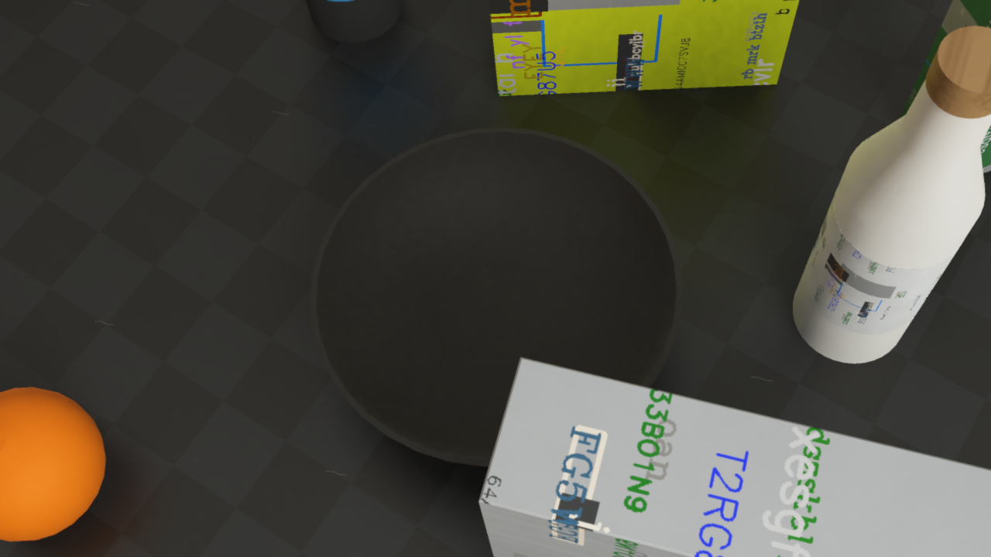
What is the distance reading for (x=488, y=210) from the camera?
67.0cm

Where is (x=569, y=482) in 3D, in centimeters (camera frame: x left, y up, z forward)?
(-2.5, -6.9, 40.5)

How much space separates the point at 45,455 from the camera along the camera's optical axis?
22.44 inches

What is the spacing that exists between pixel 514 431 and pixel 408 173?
0.877ft

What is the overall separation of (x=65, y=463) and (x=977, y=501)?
41.0 cm

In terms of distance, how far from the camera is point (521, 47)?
0.676 metres

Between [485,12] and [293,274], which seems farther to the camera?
[485,12]

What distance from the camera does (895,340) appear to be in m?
0.618

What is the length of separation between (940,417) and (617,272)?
0.183 meters

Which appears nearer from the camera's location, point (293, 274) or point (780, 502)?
point (780, 502)

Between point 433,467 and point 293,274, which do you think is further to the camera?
point 293,274

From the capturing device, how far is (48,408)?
58.4 cm

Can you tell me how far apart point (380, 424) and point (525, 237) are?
15.1 centimetres

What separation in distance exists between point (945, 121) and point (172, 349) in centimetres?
41.9

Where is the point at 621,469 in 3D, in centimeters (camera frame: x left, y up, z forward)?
(-4.3, -6.5, 40.5)

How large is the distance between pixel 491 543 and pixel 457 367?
19.0 centimetres

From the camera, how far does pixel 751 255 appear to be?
2.180ft

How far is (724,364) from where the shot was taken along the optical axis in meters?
0.638

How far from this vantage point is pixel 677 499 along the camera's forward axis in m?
0.400

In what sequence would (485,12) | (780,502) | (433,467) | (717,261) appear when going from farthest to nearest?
1. (485,12)
2. (717,261)
3. (433,467)
4. (780,502)

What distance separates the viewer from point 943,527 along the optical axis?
15.39 inches

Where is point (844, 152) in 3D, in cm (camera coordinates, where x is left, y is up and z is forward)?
(-20.2, 7.3, 68.9)

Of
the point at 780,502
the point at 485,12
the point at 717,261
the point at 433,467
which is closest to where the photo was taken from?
the point at 780,502
